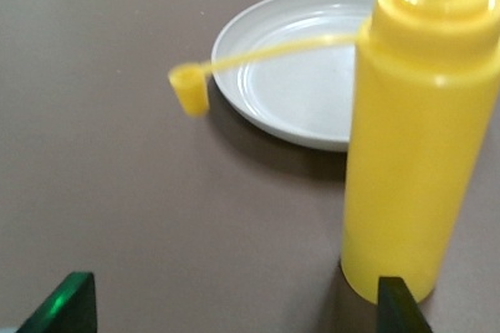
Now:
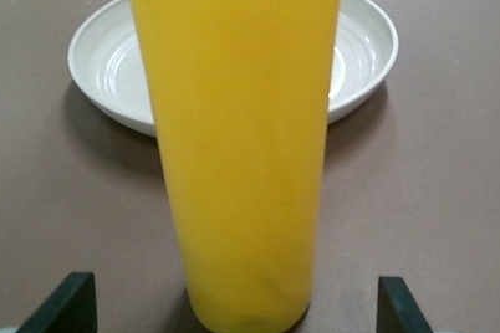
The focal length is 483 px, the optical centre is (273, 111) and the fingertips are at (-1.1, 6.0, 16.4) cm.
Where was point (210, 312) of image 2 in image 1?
[365, 286]
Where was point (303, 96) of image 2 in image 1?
[465, 157]
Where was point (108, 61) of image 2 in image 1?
[245, 71]
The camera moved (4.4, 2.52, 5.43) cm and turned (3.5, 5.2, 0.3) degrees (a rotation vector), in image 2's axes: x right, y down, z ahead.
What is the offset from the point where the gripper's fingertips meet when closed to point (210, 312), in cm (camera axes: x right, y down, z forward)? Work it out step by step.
In image 1: (365, 286)
Lens distortion: small
Corrected for the turn = (365, 286) rotated by (-3.5, -5.2, -0.3) degrees = (323, 317)
Shift in x = 323 - 210 = 113 px
Pixels from centre = 323 - 273 = 50 px
Depth = (focal length * move right - pixels from centre * move ahead) / shift = (483 * 4.4 - 50 * 5.43) / 113 = (2125.2 - 271.5) / 113 = 1853.7 / 113 = 16.4 cm
Right of the camera = (x - centre x) * depth / focal length = (210 - 273) * 16.4 / 483 = -2.1 cm
Down from the camera = (y - centre y) * depth / focal length = (312 - 111) * 16.4 / 483 = 6.8 cm
Offset = (right, down, depth) - fingertips = (-2.1, 6.8, 16.4) - (-1.1, 6.0, 16.4) = (-1.0, 0.8, 0.0) cm
Between the fingers? yes
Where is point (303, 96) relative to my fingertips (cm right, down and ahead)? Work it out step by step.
In image 1: (465, 157)
Lens distortion: small
Corrected for the turn = (465, 157) rotated by (-3.5, -5.2, -0.3) degrees = (417, 184)
Shift in x = 417 - 303 = 114 px
Pixels from centre = 417 - 273 = 144 px
Depth = (focal length * move right - pixels from centre * move ahead) / shift = (483 * 4.4 - 144 * 5.43) / 114 = (2125.2 - 781.92) / 114 = 1343.28 / 114 = 11.8 cm
Right of the camera = (x - centre x) * depth / focal length = (303 - 273) * 11.8 / 483 = 0.7 cm
Down from the camera = (y - centre y) * depth / focal length = (96 - 111) * 11.8 / 483 = -0.4 cm
Offset = (right, down, depth) - fingertips = (0.7, -0.4, 11.8) - (-1.1, 6.0, 16.4) = (1.8, -6.4, -4.6) cm
Between the fingers? no
